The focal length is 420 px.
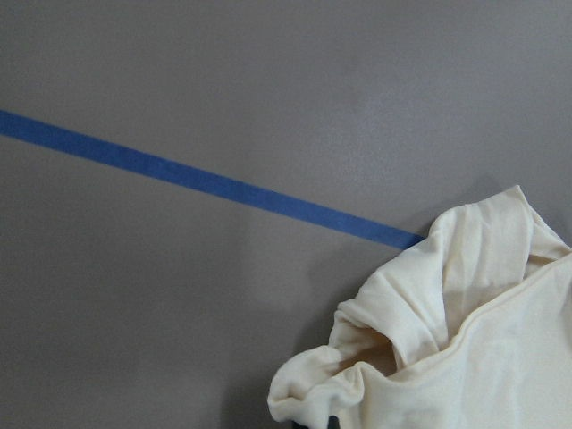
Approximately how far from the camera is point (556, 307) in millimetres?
221

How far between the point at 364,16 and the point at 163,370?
21.1cm

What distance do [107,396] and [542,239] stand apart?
0.726ft

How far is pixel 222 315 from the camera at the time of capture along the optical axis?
0.18 metres

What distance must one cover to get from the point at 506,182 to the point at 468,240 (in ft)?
0.21

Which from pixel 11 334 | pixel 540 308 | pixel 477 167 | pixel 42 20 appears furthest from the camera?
pixel 477 167

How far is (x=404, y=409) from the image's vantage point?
173 millimetres

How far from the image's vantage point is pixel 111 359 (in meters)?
0.17

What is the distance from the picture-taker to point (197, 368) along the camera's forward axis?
0.18 metres

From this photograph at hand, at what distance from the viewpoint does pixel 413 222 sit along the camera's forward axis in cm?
22.0

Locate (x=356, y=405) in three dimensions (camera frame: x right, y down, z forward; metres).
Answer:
(0.027, 0.074, 0.164)

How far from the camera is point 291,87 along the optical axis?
214 mm

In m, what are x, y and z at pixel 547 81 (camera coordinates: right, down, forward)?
(0.172, -0.089, 0.272)

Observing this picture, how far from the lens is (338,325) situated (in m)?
0.18

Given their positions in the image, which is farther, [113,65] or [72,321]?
[113,65]

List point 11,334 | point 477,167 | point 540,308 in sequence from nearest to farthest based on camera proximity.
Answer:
point 11,334
point 540,308
point 477,167

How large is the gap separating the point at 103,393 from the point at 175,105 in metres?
0.13

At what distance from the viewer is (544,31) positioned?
0.920 feet

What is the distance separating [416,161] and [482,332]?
0.309 feet

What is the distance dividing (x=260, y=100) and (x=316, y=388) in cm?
13.5

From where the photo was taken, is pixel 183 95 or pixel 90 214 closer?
pixel 90 214

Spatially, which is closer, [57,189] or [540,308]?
[57,189]

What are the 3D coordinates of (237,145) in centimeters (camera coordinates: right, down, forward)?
(-2.4, -3.4, 20.0)
